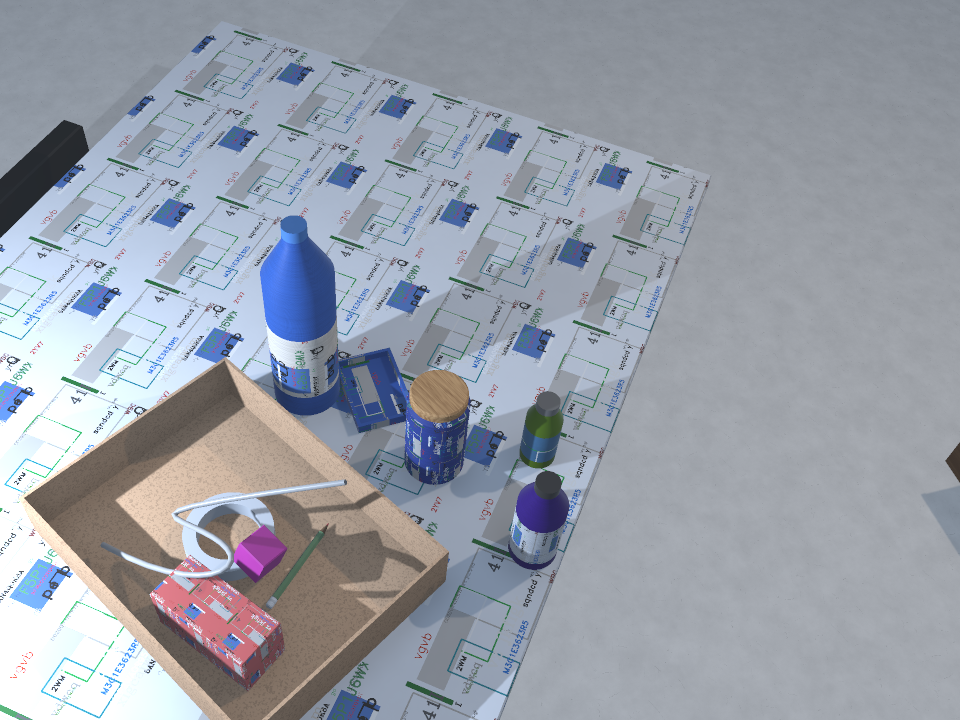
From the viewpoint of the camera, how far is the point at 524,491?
120.7cm

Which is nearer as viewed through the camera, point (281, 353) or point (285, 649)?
point (285, 649)

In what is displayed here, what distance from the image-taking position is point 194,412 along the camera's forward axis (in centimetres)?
136.0

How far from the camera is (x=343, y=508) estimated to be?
1.303m

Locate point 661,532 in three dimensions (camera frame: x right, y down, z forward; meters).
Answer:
(0.414, 0.393, 2.365)

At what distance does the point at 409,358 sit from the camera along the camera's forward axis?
1.466 m

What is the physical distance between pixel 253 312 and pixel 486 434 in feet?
1.274

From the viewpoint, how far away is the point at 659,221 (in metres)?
1.684

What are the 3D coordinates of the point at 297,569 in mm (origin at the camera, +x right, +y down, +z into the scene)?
(-218, 250, 1239)

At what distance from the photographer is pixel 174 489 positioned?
1301mm

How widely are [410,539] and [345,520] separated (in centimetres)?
9.7

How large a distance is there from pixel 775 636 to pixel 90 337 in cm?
154.5

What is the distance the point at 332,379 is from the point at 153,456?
9.73 inches

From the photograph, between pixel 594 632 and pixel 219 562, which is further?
pixel 594 632

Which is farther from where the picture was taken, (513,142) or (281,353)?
(513,142)

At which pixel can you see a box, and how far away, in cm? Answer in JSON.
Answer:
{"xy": [219, 623], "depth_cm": 112.0}

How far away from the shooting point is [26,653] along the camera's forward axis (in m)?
1.160

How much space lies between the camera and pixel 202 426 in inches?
53.66
